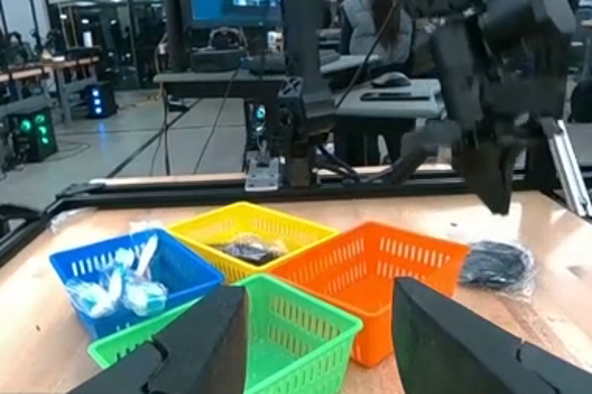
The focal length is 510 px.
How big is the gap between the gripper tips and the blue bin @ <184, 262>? roughly 36.2cm
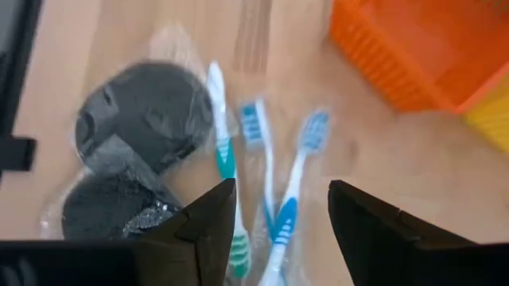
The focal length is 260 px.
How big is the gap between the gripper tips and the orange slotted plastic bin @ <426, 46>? roughly 19.2cm
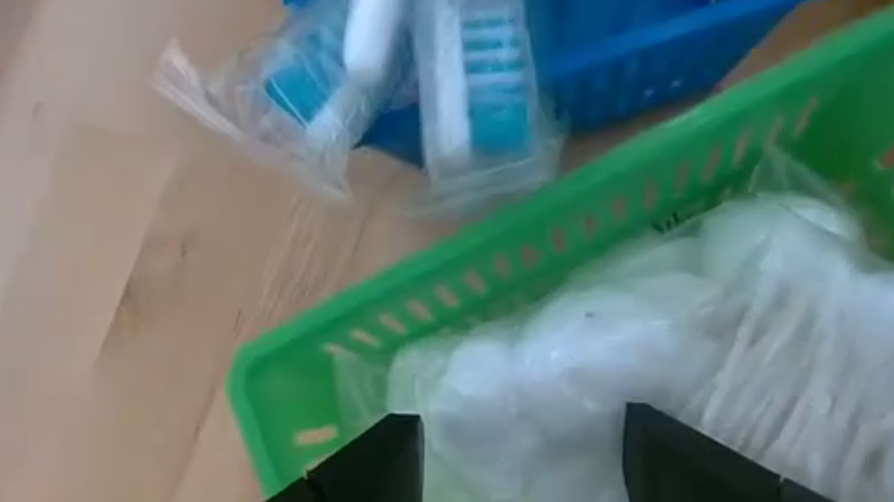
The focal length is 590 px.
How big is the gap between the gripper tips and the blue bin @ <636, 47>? roughly 7.9cm
